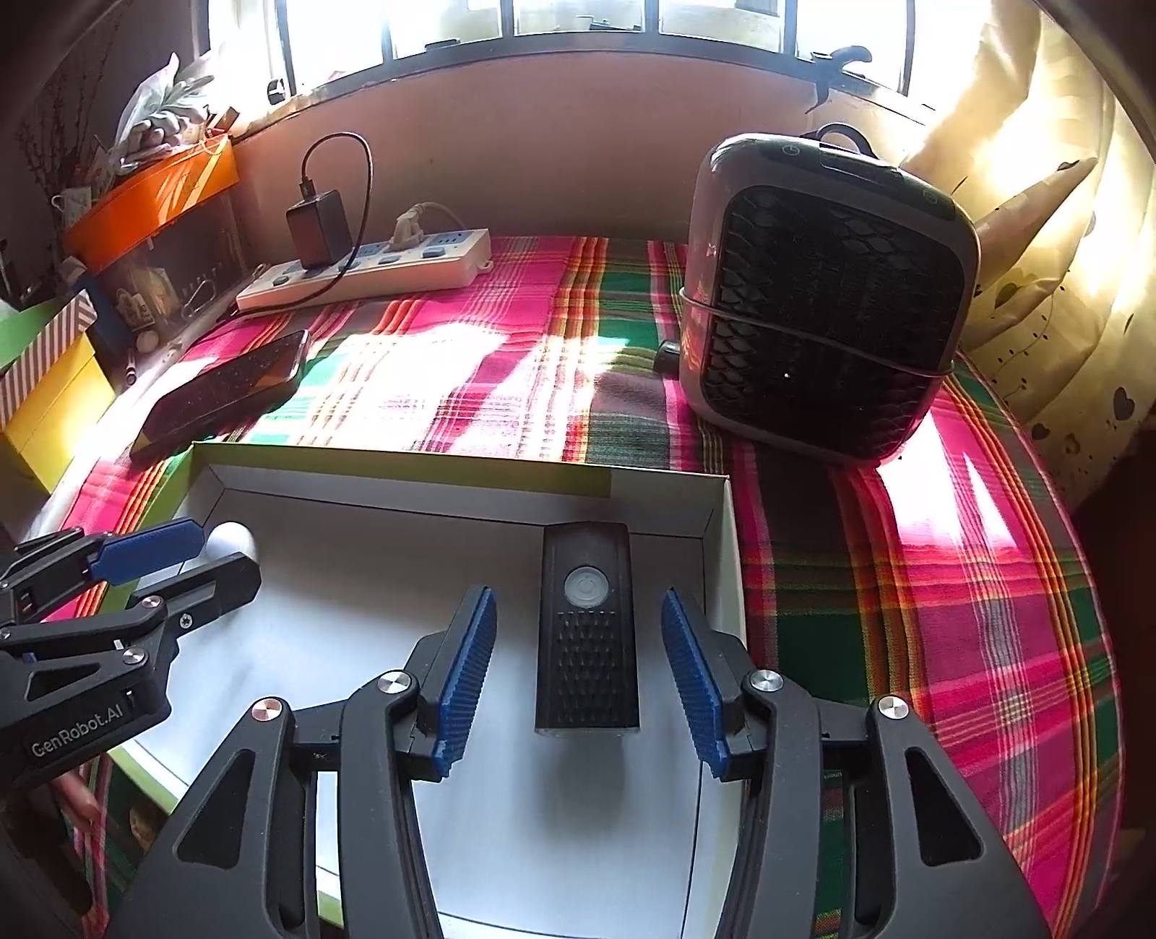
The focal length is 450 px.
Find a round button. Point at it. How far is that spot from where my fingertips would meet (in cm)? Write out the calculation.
Where the fingertips would meet: pixel (578, 607), depth: about 12.9 cm
Round button: pixel (587, 588), depth: about 12.7 cm
Forward = object depth - fingertip depth = 12.7 - 12.9 = -0.2 cm
Right of the fingertips: about 0.3 cm
Down from the fingertips: about -0.6 cm
Distance = sqrt(forward^2 + right^2 + down^2) = sqrt((-0.2)^2 + 0.3^2 + (-0.6)^2) = 0.7 cm
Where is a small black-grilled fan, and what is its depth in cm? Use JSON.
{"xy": [829, 288], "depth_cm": 12.5}
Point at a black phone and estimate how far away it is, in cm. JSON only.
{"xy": [251, 386], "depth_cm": 22.8}
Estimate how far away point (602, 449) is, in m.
0.193
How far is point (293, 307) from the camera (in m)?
0.323
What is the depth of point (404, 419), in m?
0.211
